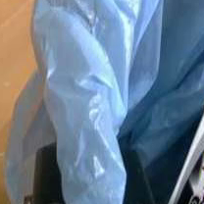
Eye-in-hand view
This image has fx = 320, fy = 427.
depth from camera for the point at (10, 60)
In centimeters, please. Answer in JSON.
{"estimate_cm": 61.0}
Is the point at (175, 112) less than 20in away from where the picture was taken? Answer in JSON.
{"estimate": true}
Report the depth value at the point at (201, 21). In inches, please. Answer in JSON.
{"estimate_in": 7.1}
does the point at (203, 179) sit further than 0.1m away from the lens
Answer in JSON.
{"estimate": true}
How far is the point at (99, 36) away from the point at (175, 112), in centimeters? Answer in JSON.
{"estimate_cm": 10.2}
